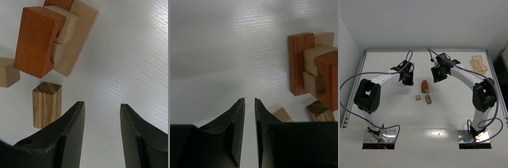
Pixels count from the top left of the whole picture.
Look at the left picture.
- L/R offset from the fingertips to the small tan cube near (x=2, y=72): left: 126 millimetres
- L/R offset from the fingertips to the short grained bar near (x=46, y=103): left: 71 millimetres
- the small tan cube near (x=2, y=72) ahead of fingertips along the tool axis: 84 millimetres
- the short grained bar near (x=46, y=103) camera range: 247 millimetres
